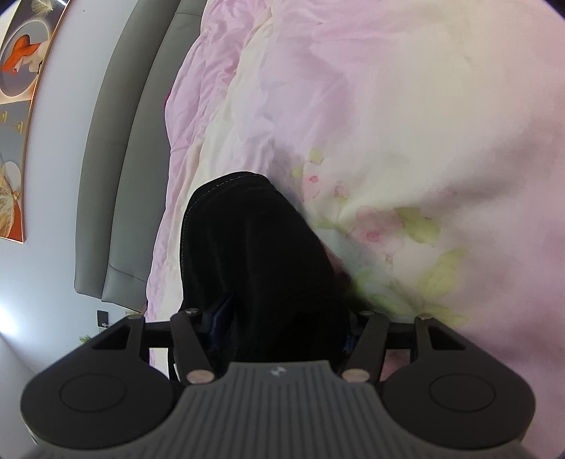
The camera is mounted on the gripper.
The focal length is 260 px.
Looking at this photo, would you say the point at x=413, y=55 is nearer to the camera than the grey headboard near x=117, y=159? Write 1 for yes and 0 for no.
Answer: 1
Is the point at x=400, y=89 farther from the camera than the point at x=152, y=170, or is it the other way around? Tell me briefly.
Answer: The point at x=152, y=170, it's more distant.
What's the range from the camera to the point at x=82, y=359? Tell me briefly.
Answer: Close to 52 mm.
